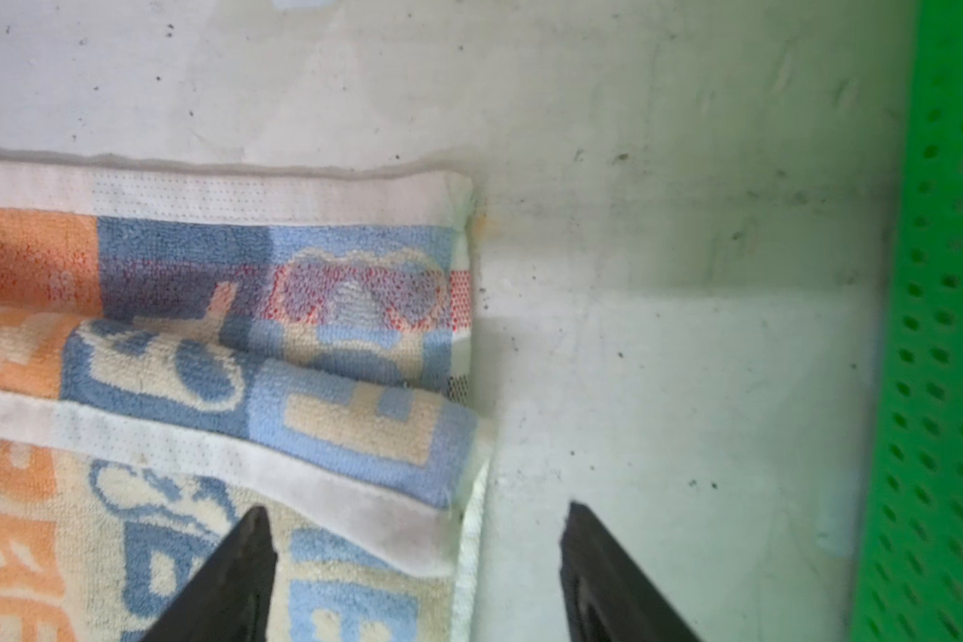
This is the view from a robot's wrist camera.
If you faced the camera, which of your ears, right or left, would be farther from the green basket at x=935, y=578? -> right
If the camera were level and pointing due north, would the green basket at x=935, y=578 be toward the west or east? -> east
